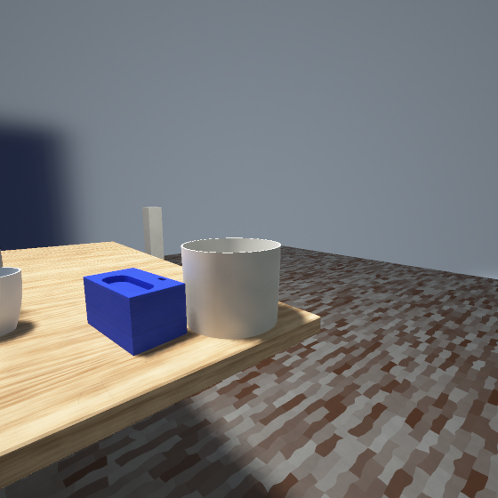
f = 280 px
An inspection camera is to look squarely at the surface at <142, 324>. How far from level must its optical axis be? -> 0 degrees
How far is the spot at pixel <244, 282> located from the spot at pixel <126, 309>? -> 147 millimetres
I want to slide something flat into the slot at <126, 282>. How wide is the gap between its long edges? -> 38 millimetres
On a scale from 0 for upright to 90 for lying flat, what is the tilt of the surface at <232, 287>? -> 2 degrees
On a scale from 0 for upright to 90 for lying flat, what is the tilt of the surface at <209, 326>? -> 2 degrees
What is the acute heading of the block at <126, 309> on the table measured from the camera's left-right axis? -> 41 degrees
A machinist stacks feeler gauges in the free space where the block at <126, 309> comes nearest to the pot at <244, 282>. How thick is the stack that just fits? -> 7 millimetres
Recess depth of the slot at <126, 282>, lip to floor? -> 10 millimetres
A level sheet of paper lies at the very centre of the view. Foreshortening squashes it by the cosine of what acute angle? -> 81 degrees
